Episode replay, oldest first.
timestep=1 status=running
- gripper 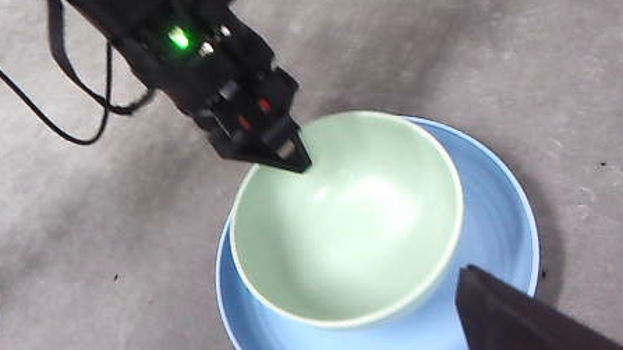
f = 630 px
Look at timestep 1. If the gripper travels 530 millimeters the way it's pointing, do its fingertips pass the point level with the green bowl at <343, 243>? yes
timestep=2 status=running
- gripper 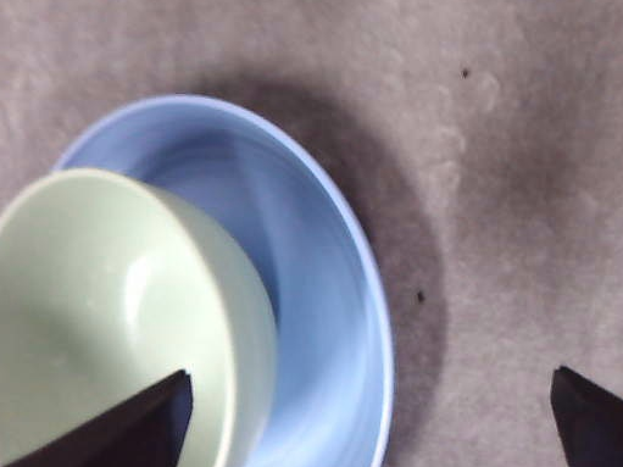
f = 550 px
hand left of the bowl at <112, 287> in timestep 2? no
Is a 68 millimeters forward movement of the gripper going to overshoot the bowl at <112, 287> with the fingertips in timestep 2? no
